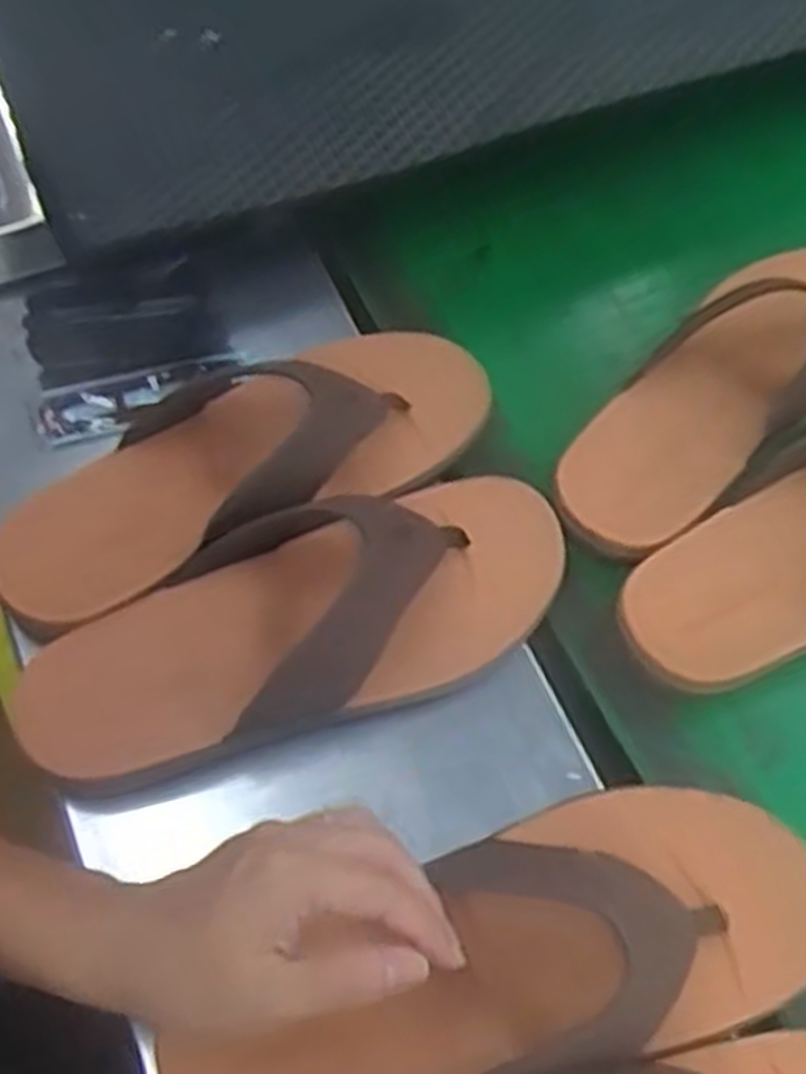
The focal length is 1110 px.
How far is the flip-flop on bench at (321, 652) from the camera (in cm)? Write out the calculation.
Edge pixels: (10, 713), (562, 539)
Real size ≈ 28.6 cm
Apparent size = √((562 - 10)² + (713 - 539)²) = 579 px
Depth = focal length · real size / apparent size = 1110 · 28.6 / 579 = 54.8 cm
